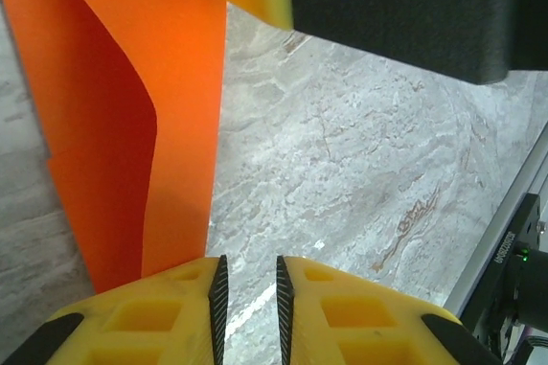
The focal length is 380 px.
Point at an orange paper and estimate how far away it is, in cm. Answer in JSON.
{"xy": [121, 44], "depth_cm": 8.2}
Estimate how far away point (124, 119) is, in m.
0.084
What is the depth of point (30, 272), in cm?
7.5
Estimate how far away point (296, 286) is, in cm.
7.1
